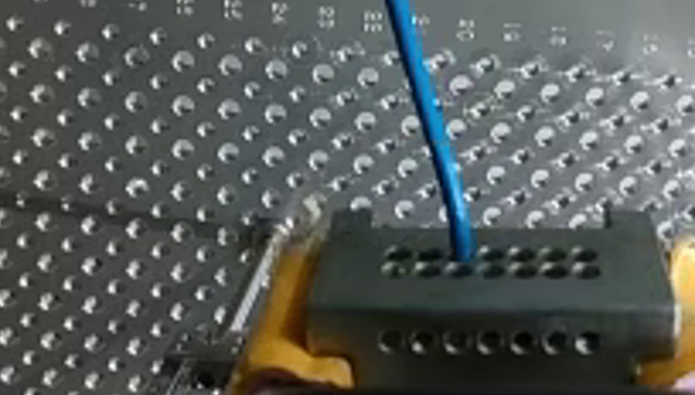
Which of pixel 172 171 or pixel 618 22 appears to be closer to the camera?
pixel 618 22

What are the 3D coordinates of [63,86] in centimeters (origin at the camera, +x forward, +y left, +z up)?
(46.3, 12.2, 4.8)

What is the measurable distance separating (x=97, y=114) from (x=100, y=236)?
5.8 centimetres

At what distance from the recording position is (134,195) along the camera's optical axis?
47.8 centimetres

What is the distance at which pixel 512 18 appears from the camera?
42.9 centimetres

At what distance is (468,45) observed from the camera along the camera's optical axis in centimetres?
43.5

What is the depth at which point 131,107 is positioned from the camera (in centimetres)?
46.4

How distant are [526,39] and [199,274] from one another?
18.6cm

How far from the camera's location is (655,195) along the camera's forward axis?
451 mm

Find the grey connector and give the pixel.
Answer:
(492, 274)

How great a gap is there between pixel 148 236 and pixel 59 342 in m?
0.07

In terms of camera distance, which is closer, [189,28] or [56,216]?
[189,28]

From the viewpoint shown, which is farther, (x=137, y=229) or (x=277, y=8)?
(x=137, y=229)

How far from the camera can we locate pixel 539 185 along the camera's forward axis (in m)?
0.46

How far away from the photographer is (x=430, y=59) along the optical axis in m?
0.44

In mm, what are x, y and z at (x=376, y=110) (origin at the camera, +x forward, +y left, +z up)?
(451, -13, 38)

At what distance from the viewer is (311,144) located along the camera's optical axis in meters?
0.46

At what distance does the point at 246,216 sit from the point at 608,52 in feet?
0.58
